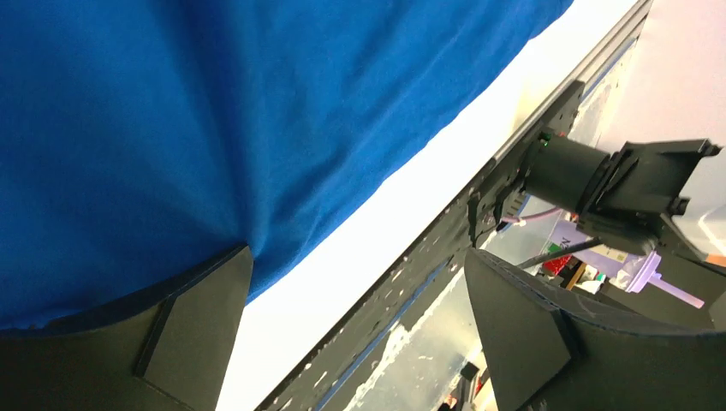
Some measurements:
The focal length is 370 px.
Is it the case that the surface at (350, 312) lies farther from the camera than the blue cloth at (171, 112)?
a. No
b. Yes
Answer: b. Yes
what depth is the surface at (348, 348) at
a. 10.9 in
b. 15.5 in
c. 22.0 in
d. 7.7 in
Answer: a. 10.9 in
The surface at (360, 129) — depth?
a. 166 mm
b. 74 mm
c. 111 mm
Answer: a. 166 mm
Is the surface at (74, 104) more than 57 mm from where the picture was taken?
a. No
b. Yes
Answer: b. Yes
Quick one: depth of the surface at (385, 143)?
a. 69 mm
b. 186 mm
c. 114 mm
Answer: b. 186 mm
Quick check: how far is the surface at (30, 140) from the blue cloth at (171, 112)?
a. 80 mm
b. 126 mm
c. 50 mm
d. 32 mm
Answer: d. 32 mm
